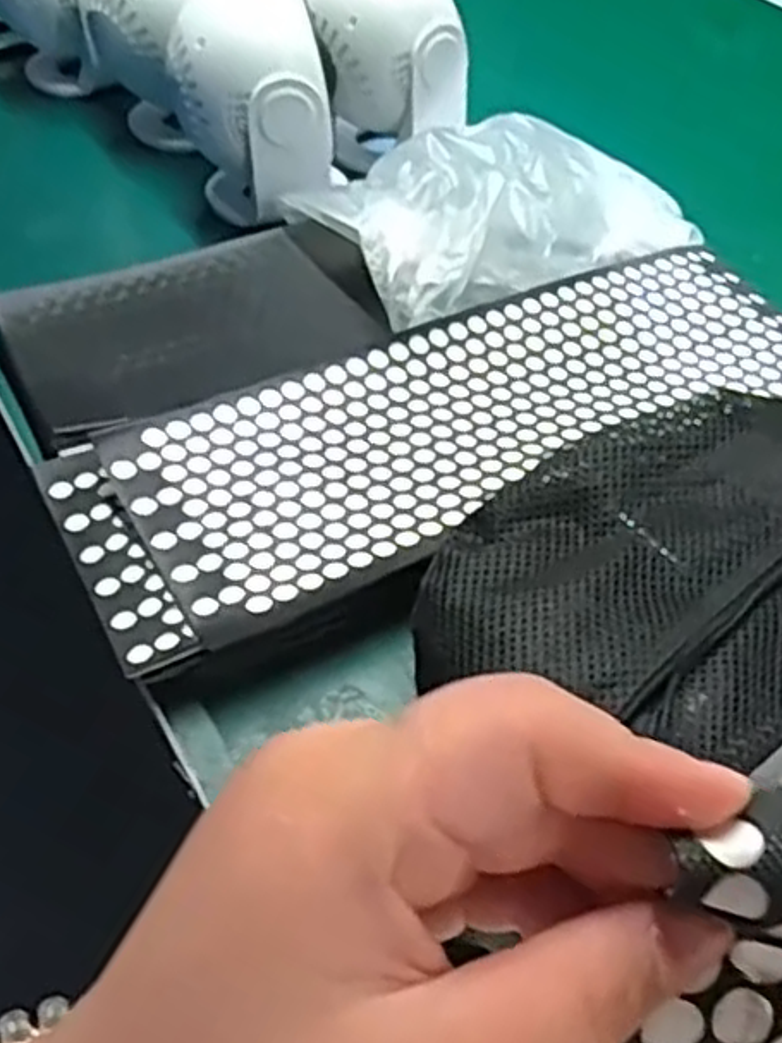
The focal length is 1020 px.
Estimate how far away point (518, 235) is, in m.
0.55
